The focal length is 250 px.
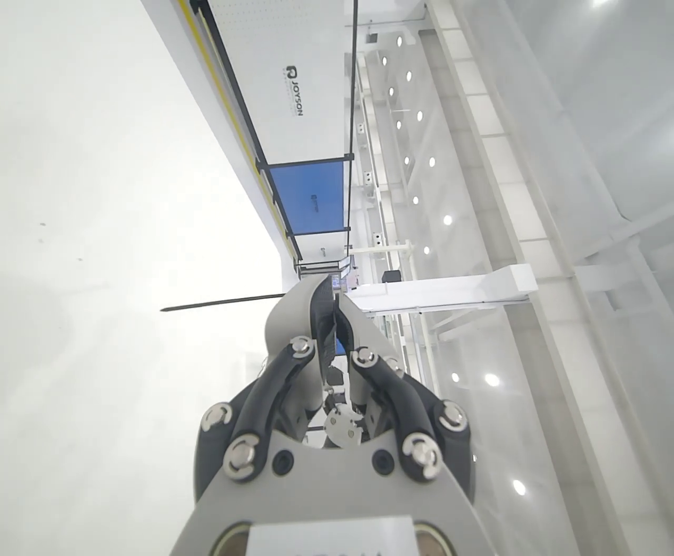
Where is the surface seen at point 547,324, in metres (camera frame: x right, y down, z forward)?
(2.011, 0.287, 2.200)

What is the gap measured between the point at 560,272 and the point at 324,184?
2468mm

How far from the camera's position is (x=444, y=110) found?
12.316 feet

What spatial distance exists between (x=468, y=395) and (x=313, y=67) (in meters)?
4.314

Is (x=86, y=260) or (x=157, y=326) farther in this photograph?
(x=157, y=326)

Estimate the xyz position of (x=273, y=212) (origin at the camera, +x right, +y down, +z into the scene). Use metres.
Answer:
(-0.598, -0.822, 2.446)

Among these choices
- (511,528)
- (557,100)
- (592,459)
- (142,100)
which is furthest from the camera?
(511,528)

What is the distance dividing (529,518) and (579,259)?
2938 mm

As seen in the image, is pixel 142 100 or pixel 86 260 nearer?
pixel 86 260

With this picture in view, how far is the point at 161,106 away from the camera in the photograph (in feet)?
0.906

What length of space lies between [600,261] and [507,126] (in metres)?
1.799

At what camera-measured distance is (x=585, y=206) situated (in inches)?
80.90

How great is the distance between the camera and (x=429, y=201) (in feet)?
14.304

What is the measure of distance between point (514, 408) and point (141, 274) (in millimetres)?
3831

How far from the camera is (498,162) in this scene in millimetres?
2632

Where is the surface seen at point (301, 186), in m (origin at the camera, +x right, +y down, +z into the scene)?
(-0.286, -1.012, 2.277)

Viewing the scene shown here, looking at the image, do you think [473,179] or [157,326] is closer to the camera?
[157,326]

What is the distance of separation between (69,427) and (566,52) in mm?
3692

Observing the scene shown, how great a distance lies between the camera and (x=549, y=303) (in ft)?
7.368

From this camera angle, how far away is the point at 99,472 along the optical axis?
0.556 ft

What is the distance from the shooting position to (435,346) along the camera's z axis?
4578mm

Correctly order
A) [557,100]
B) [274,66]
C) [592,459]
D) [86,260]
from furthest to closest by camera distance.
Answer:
[557,100]
[592,459]
[274,66]
[86,260]

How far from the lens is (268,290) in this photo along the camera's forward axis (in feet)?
2.118
